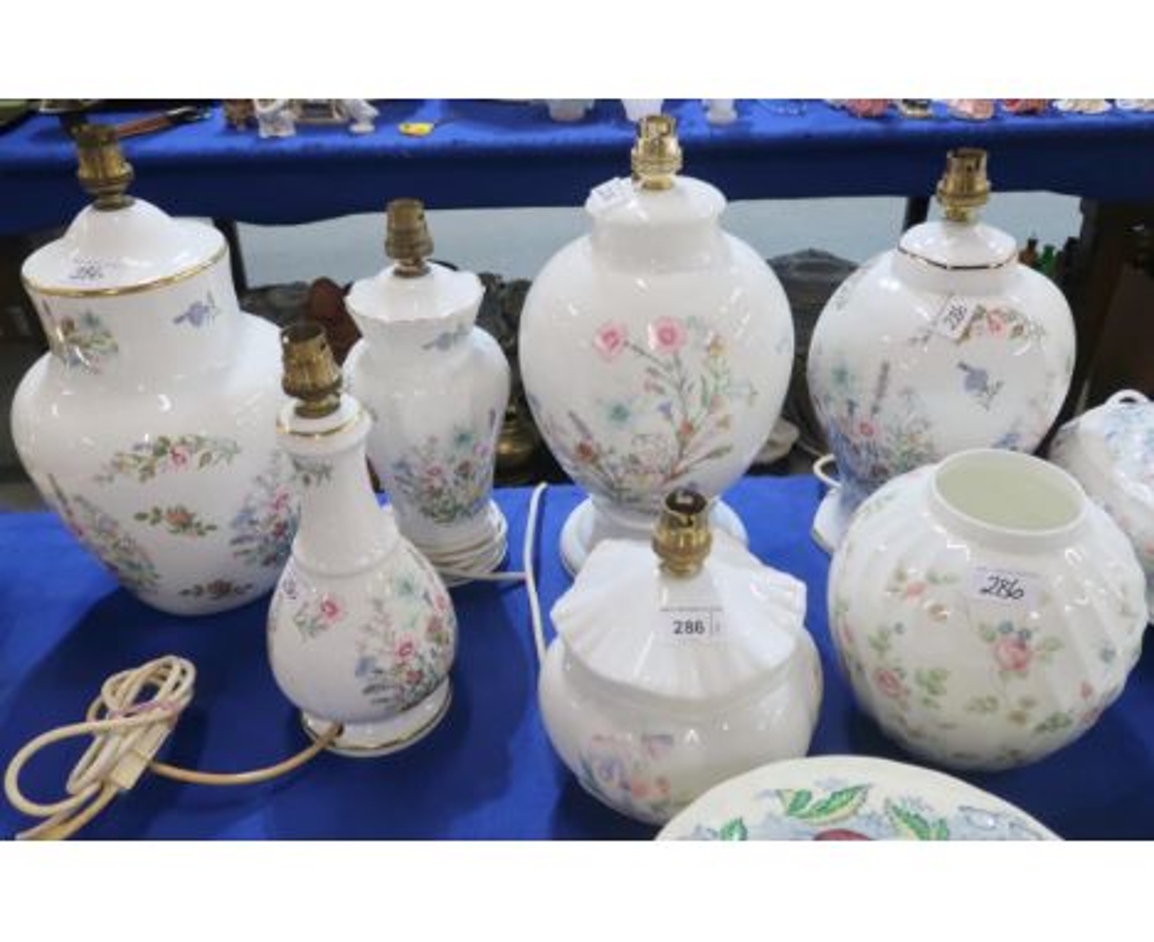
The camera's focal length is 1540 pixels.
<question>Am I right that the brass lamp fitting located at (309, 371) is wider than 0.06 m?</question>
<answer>no</answer>
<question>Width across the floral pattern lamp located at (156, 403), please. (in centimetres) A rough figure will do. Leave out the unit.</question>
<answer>18</answer>
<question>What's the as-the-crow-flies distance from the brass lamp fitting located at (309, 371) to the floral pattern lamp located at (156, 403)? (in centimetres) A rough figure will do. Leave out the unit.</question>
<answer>19</answer>
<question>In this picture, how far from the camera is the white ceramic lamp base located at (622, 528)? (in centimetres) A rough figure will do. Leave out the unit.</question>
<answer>117</answer>
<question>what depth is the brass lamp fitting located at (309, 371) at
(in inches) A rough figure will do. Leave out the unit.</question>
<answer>36</answer>
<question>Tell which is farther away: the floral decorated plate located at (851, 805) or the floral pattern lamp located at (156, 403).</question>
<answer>floral pattern lamp</answer>
